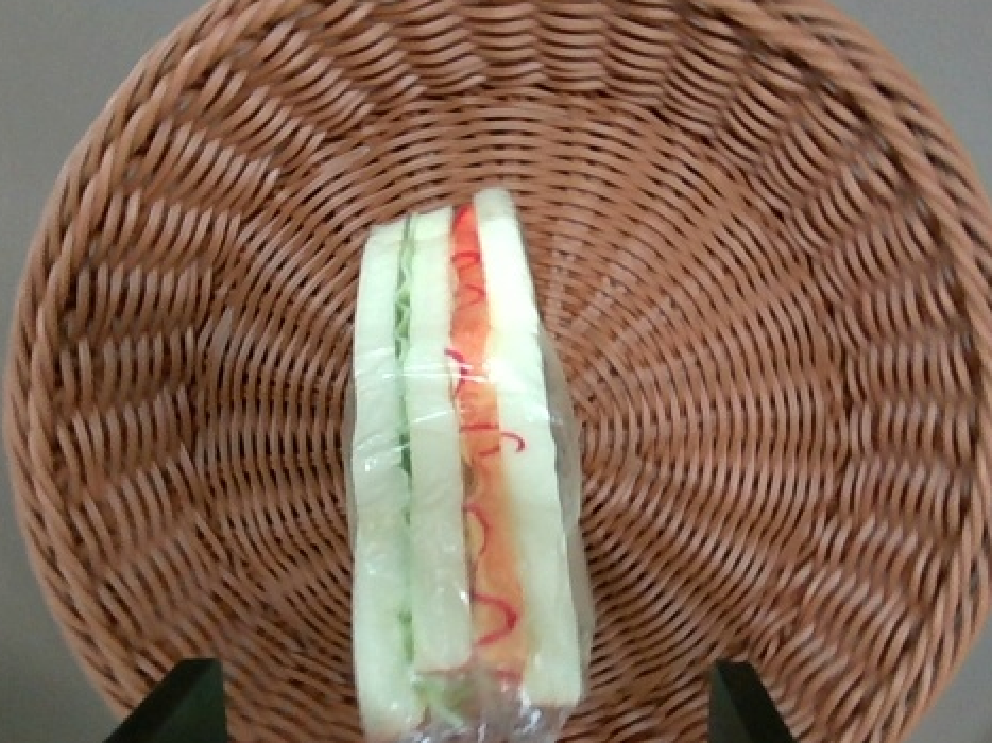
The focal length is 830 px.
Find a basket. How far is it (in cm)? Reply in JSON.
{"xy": [806, 317], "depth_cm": 27.1}
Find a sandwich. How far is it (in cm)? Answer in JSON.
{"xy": [468, 489], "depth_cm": 18.7}
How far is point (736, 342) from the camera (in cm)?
27.0
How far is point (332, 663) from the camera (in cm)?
29.0
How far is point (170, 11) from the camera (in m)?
0.268
